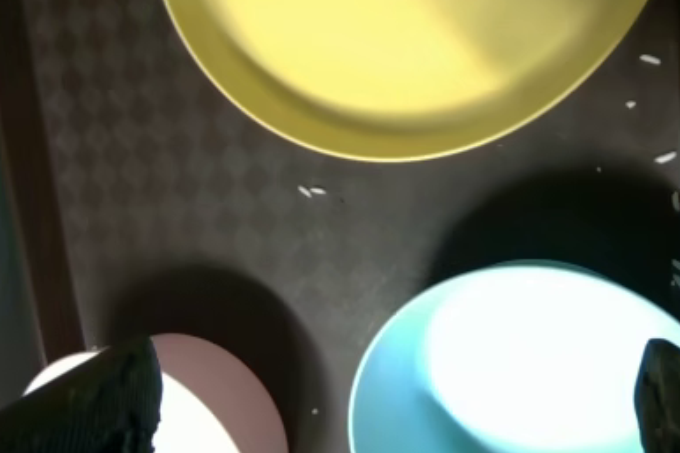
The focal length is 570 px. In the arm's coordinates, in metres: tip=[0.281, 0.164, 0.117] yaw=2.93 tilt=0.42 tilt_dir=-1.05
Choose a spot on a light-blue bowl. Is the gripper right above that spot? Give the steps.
Light-blue bowl: pixel (453, 439)
Going straight down, the gripper lands at: (488, 235)
Error right in the image: about -0.011 m
Error up in the image: about -0.082 m
Image right, in the arm's axes = (cos(yaw), sin(yaw)) = (cos(2.93), sin(2.93)) = (-0.978, 0.210)
Image up, in the arm's axes = (-sin(yaw), cos(yaw)) = (-0.210, -0.978)
Move = error right * image right + error up * image up = -0.011 * (-0.978, 0.210) + (-0.082) * (-0.210, -0.978) = (0.028, 0.078) m
Goal = tip + move = (0.281, 0.164) + (0.028, 0.078) = (0.309, 0.242) m
Distance to move = sqrt(0.028^2 + 0.078^2) = 0.083 m
Lined up (within 0.02 m)? 0.083 >= 0.02, so no
